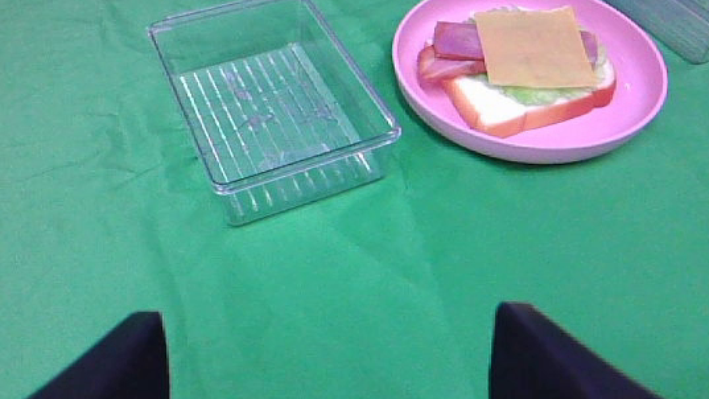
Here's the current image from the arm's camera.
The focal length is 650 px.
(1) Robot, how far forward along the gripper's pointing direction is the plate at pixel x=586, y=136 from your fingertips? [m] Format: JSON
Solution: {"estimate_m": 0.371}
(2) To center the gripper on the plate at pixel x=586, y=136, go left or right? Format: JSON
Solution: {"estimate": "right"}
